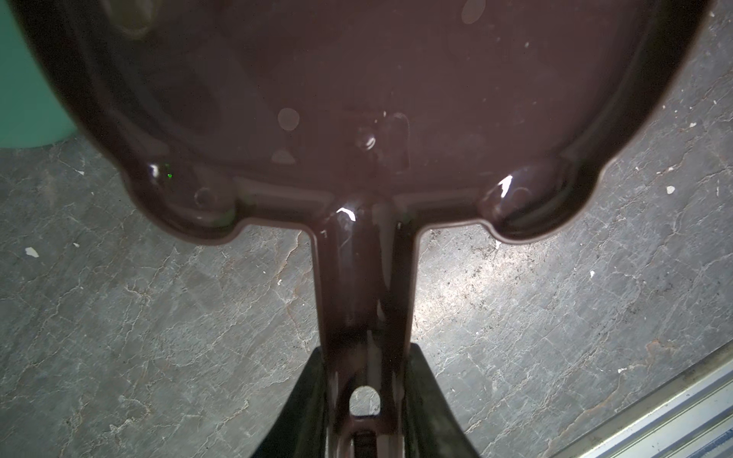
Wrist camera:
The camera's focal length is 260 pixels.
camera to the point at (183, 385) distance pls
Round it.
Maybe 22 centimetres.
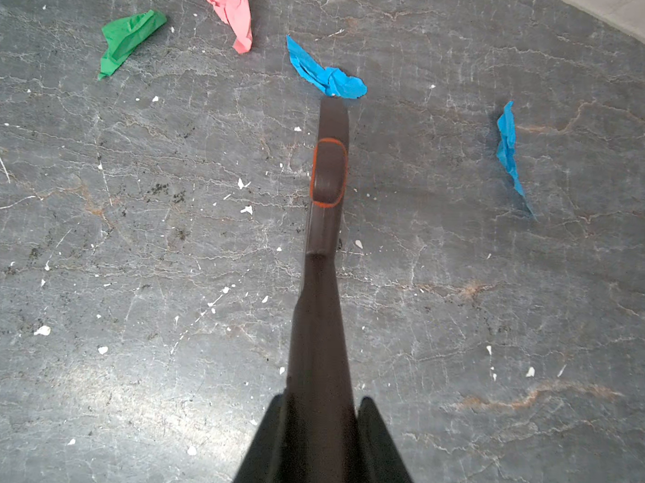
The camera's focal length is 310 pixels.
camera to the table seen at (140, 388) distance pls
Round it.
Maybe 27 centimetres.
